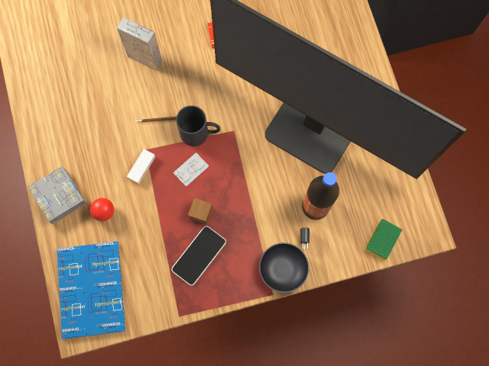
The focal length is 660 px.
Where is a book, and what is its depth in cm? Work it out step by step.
Pixel: (90, 290)
Endpoints: (86, 245), (93, 334)
Size in pixels = √((93 - 86)² + (334 - 245)²) = 89 px
Real size ≈ 23.6 cm
Depth = focal length · real size / size in pixels = 660 · 23.6 / 89 = 175.0 cm
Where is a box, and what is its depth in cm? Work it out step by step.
Pixel: (56, 195)
Endpoints: (45, 176), (68, 213)
Size in pixels = √((68 - 45)² + (213 - 176)²) = 44 px
Real size ≈ 12.2 cm
Depth = focal length · real size / size in pixels = 660 · 12.2 / 44 = 183.0 cm
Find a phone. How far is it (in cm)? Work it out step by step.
Pixel: (199, 255)
Endpoints: (181, 278), (216, 232)
Size in pixels = √((216 - 181)² + (278 - 232)²) = 58 px
Real size ≈ 15.2 cm
Depth = focal length · real size / size in pixels = 660 · 15.2 / 58 = 173.0 cm
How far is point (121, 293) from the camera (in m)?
1.732
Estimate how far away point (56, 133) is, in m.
1.854
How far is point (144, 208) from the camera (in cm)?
180.2
